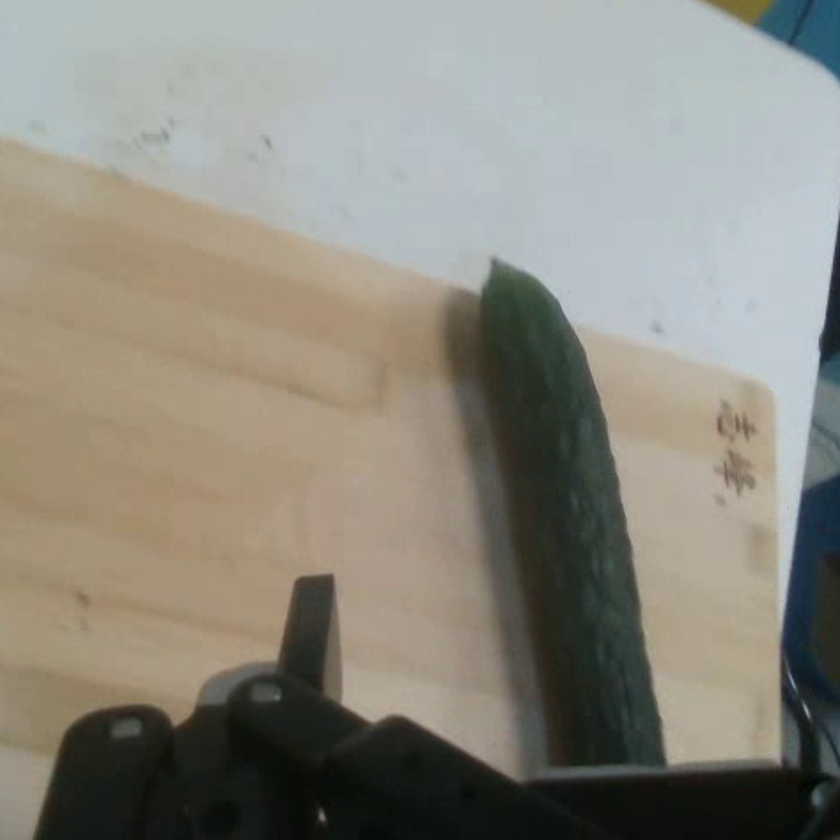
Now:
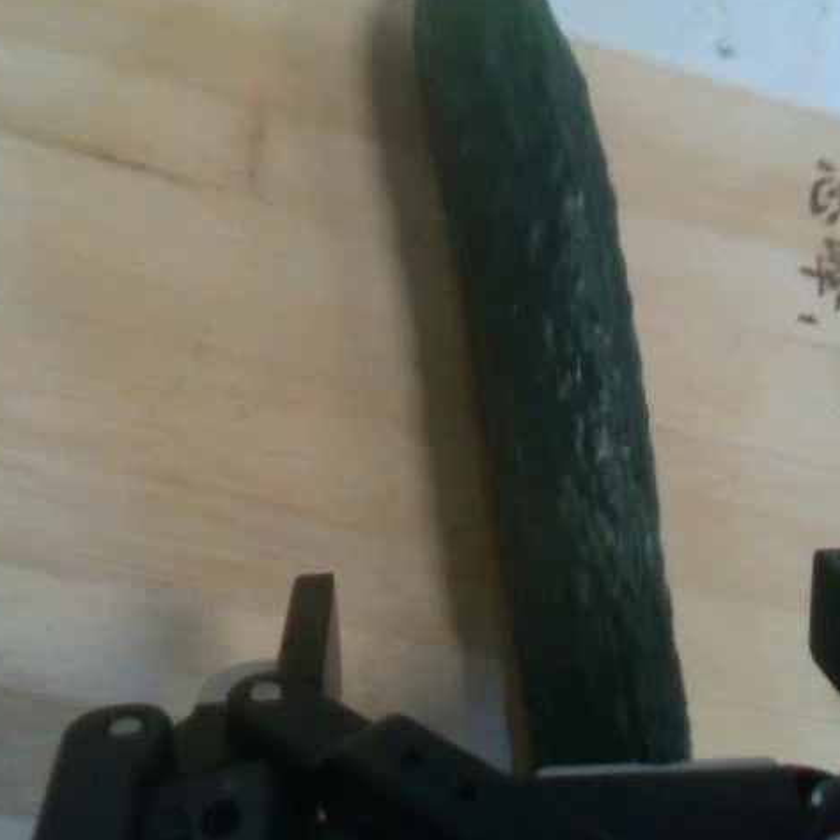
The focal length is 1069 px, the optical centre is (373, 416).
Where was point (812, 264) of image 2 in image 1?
[721, 467]
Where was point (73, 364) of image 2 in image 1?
[279, 515]
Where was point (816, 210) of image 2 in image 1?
[721, 432]
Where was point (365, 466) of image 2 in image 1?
[454, 585]
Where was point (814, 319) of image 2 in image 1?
[724, 501]
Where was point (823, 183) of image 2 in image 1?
[724, 416]
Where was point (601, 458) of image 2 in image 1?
[608, 573]
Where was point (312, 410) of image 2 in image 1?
[421, 548]
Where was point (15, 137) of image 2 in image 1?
[242, 377]
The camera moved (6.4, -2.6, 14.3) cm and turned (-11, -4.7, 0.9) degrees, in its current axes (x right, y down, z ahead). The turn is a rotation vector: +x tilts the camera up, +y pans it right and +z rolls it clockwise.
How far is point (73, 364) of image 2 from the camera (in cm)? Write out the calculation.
Match in image 1: (279, 515)
Lens distortion: small
Without the rotation = (279, 515) rotated by (11, 4.7, -0.9) degrees = (367, 310)
Disparity in x = 367 - 73 = 294 px
Pixels from centre = 367 - 373 = -6 px
Depth = (focal length * move right - pixels from centre * move ahead) / disparity = (1069 * 6.4 - (-6) * 14.3) / 294 = (6841.6 - (-85.8)) / 294 = 6927.4 / 294 = 23.6 cm
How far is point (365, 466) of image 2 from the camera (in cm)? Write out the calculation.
Match in image 1: (454, 585)
Lens distortion: small
Without the rotation = (454, 585) rotated by (11, 4.7, -0.9) degrees = (543, 377)
Disparity in x = 543 - 365 = 178 px
Pixels from centre = 543 - 373 = 170 px
Depth = (focal length * move right - pixels from centre * move ahead) / disparity = (1069 * 6.4 - 170 * 14.3) / 178 = (6841.6 - 2431) / 178 = 4410.6 / 178 = 24.8 cm
